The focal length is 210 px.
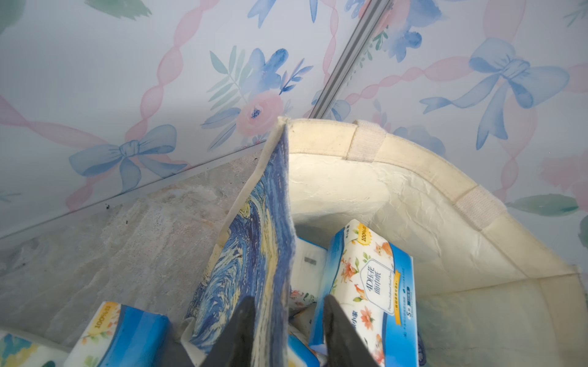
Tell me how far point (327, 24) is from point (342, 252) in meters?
0.421

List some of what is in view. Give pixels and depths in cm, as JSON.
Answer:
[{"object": "bag", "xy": [382, 196], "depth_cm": 27.3}, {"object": "blue pack", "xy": [362, 279], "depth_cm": 21.3}]

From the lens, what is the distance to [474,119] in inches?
16.81

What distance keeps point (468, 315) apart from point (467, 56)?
43.4cm

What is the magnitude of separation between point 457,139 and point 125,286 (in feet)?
2.201

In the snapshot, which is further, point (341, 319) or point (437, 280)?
point (437, 280)

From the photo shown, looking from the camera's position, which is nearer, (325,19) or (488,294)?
(488,294)

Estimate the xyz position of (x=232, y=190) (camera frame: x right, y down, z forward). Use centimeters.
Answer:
(-12.1, 0.8, 43.5)

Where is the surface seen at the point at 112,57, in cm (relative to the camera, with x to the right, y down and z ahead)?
(-19.9, -13.6, 23.0)

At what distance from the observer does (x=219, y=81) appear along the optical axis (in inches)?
13.61

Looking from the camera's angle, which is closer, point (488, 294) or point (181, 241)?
point (488, 294)

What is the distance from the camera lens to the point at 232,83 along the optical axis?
0.367m

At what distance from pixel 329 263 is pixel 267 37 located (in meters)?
0.350

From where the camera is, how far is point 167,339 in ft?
0.792

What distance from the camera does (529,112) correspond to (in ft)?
1.219

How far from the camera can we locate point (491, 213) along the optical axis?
0.221m

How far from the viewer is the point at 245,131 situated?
48.9cm

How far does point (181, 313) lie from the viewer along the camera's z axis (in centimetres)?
29.9
